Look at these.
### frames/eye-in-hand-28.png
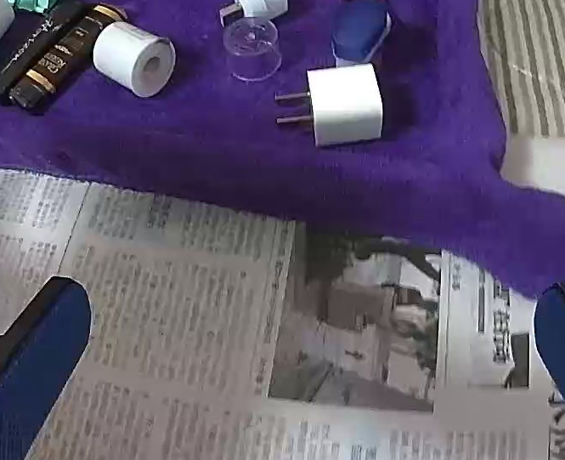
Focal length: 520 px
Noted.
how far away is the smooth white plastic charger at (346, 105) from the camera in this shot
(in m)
0.204 m.

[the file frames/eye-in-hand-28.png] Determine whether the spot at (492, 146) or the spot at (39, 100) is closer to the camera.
Should be the spot at (492, 146).

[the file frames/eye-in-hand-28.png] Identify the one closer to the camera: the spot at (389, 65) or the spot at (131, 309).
The nearer one is the spot at (131, 309).

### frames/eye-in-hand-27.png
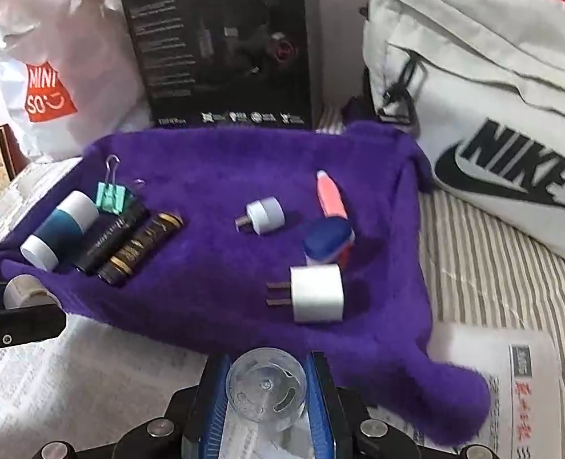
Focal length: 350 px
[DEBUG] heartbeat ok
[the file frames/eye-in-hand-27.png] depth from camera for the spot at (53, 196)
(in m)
Around 0.298 m.

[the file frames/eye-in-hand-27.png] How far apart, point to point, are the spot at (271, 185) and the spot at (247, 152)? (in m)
Roughly 0.046 m.

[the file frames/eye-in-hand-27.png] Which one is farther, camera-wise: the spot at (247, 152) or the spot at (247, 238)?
That's the spot at (247, 152).

